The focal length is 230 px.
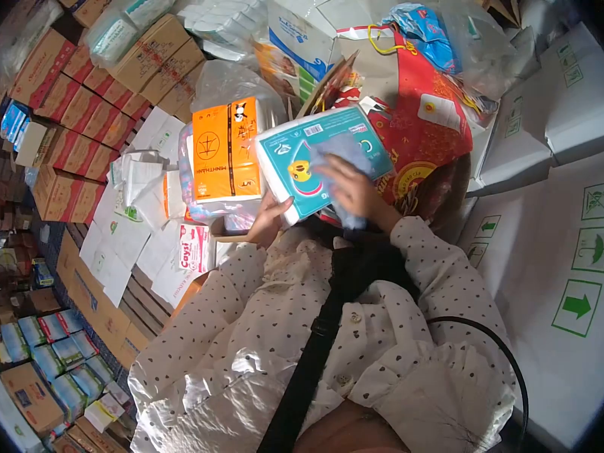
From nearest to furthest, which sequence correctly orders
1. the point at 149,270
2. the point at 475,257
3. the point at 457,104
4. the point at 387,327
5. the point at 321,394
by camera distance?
the point at 321,394 < the point at 387,327 < the point at 475,257 < the point at 457,104 < the point at 149,270

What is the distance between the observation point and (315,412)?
14.8cm

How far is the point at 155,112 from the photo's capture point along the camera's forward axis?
143.5 cm

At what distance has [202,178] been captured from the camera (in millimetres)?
636

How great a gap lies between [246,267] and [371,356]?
0.29 metres

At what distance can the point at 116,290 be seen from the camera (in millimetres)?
1395

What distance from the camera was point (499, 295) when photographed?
267 millimetres

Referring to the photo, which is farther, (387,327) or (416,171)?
(416,171)

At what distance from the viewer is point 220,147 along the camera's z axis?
604 millimetres

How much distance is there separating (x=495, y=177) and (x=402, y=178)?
29.3 cm

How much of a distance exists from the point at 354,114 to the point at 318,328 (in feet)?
1.58

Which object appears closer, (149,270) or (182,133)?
(182,133)

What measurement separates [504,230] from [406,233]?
0.695 feet

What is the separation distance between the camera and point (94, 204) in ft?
4.64

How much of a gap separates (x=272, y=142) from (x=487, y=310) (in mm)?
469

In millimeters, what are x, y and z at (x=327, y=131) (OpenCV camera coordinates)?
(58, -209, 481)

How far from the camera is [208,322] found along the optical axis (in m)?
0.27

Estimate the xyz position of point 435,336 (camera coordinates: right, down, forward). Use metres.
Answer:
(0.169, 0.138, 0.233)

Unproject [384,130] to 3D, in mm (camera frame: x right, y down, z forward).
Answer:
(224, -257, 560)

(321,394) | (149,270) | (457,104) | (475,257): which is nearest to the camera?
(321,394)

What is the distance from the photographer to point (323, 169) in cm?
45.0

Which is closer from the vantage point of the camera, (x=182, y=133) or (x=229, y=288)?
(x=229, y=288)

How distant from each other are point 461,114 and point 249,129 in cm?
59.2
